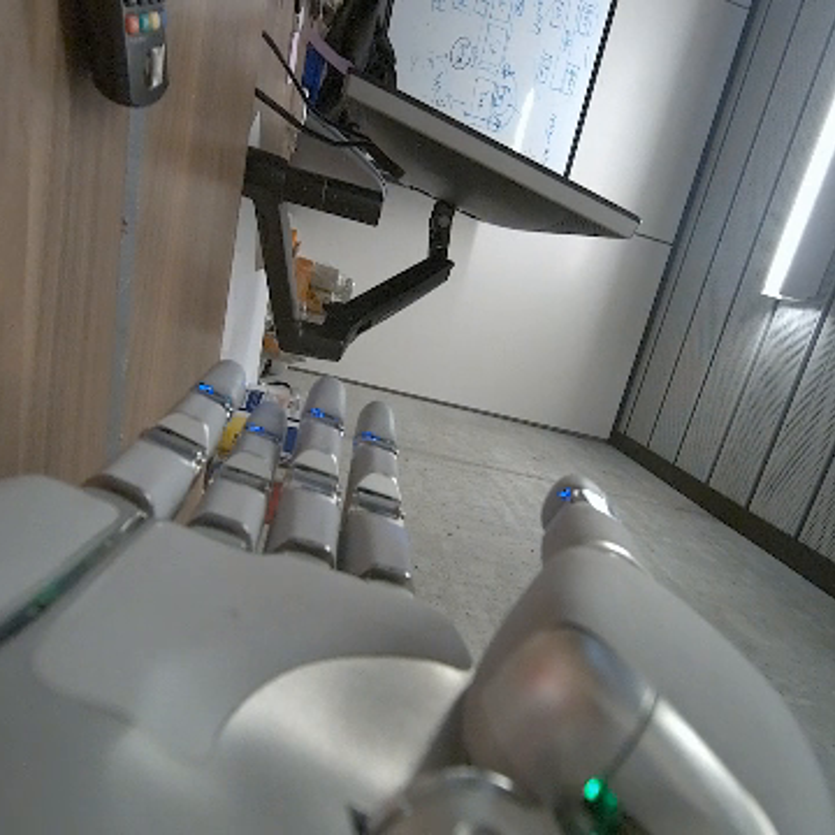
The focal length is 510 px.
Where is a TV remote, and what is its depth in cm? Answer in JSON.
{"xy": [124, 47], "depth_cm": 19.1}
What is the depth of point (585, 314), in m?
2.327
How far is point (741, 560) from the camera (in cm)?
148.7
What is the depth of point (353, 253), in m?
2.068
